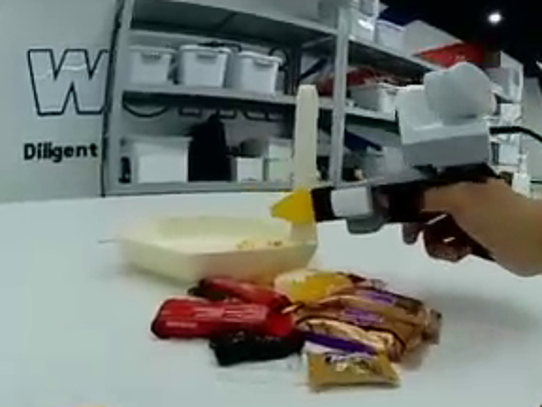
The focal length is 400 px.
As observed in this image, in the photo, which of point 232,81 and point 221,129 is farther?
point 221,129

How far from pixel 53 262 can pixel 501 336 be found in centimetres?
42.2

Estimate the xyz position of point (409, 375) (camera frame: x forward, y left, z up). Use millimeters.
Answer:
(183, -70, -89)

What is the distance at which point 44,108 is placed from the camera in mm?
2281

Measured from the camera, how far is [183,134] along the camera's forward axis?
2819 mm

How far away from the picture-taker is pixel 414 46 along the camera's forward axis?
379.1cm

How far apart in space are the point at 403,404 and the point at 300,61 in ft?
10.746

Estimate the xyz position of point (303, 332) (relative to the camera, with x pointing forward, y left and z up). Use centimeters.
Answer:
(22.0, -1.8, -7.4)

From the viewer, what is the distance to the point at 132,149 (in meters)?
2.278

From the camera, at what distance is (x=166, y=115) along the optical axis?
2.744 meters

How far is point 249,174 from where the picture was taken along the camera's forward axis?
2766 mm

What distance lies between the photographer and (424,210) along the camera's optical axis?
0.893ft

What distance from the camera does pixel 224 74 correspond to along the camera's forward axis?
236.7cm

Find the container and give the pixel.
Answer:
(194, 245)

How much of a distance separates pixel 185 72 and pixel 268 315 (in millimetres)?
2201

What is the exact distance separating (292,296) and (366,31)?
2915mm

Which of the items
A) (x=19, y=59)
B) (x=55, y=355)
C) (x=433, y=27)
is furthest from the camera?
(x=433, y=27)

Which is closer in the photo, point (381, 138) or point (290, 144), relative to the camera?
point (290, 144)
